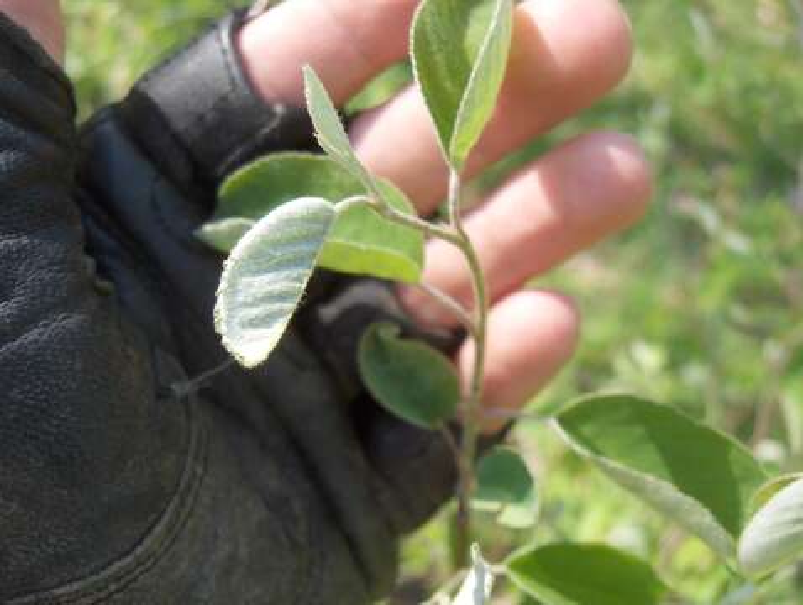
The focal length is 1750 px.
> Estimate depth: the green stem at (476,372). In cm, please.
Somewhere near 31.4 cm.
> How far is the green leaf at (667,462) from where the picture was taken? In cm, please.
About 30.3 cm from the camera.
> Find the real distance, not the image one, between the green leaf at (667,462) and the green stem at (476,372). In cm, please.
Best guess: 3.8 cm.
